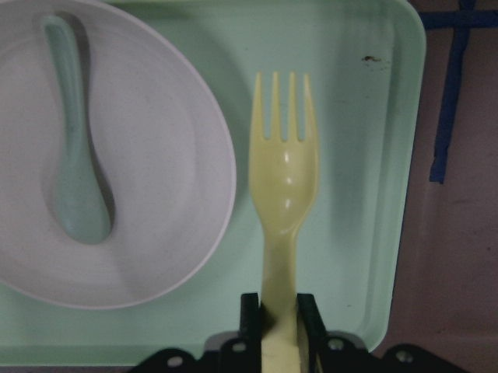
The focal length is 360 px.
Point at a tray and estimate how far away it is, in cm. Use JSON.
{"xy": [360, 48], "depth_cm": 21.5}
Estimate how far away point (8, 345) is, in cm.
29.7
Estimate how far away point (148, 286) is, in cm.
25.6
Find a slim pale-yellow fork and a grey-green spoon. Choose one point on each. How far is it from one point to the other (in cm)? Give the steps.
Slim pale-yellow fork: pixel (282, 165), depth ~ 15.8 cm
Grey-green spoon: pixel (82, 213), depth ~ 23.9 cm
Offset in the image plane ~ 12.8 cm
Depth offset = 23.9 - 15.8 = 8.1 cm
Distance = sqrt(offset in the image plane**2 + depth offset**2) = sqrt(12.8**2 + 8.1**2) = 15.1 cm
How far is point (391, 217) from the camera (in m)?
0.250
